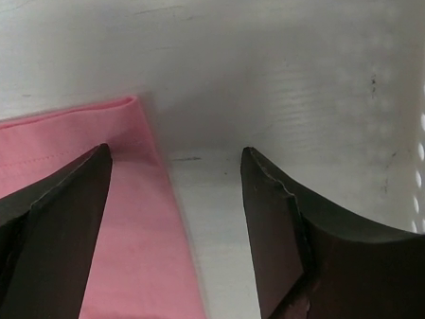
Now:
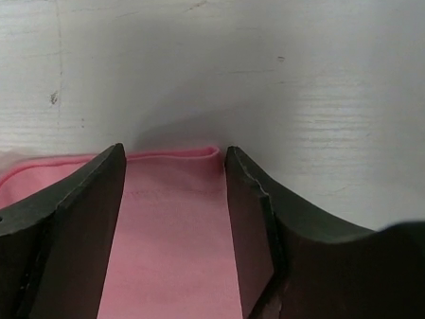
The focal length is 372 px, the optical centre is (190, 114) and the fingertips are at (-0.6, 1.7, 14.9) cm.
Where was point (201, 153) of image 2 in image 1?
[117, 104]
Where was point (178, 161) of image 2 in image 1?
[95, 115]
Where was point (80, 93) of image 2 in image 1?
out of view
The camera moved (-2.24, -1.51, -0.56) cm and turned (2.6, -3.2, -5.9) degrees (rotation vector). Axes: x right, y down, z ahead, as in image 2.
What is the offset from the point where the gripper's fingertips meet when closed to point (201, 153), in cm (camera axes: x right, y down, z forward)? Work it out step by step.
In image 1: (117, 104)
Lens distortion: small
Corrected for the turn = (117, 104) rotated by (-2.6, 3.2, 5.9) degrees = (139, 115)
Parallax in x = 139 - 201 = -62 px
Pixels from centre = 139 - 190 = -51 px
Depth = (focal length * move right - pixels from centre * move ahead) / parallax = (372 * (-2.24) - (-51) * (-0.56)) / (-62) = (-833.28 - 28.56) / (-62) = -861.84 / (-62) = 13.9 cm
Right of the camera = (x - centre x) * depth / focal length = (201 - 190) * 13.9 / 372 = 0.4 cm
Down from the camera = (y - centre y) * depth / focal length = (153 - 114) * 13.9 / 372 = 1.5 cm
From the fingertips = (right, down, depth) - fingertips = (0.4, 1.5, 13.9) - (-0.6, 1.7, 14.9) = (1.0, -0.2, -1.0) cm
If I closed now, would that point be between the fingertips? yes
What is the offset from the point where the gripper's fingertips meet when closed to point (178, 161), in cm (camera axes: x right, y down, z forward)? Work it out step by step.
In image 1: (95, 115)
Lens distortion: small
Corrected for the turn = (95, 115) rotated by (-2.6, 3.2, 5.9) degrees = (116, 123)
Parallax in x = 116 - 178 = -62 px
Pixels from centre = 116 - 190 = -74 px
Depth = (focal length * move right - pixels from centre * move ahead) / parallax = (372 * (-2.24) - (-74) * (-0.56)) / (-62) = (-833.28 - 41.44) / (-62) = -874.72 / (-62) = 14.1 cm
Right of the camera = (x - centre x) * depth / focal length = (178 - 190) * 14.1 / 372 = -0.5 cm
Down from the camera = (y - centre y) * depth / focal length = (161 - 114) * 14.1 / 372 = 1.8 cm
From the fingertips = (right, down, depth) - fingertips = (-0.5, 1.8, 14.1) - (-0.6, 1.7, 14.9) = (0.1, 0.1, -0.8) cm
If I closed now, would that point be between the fingertips? yes
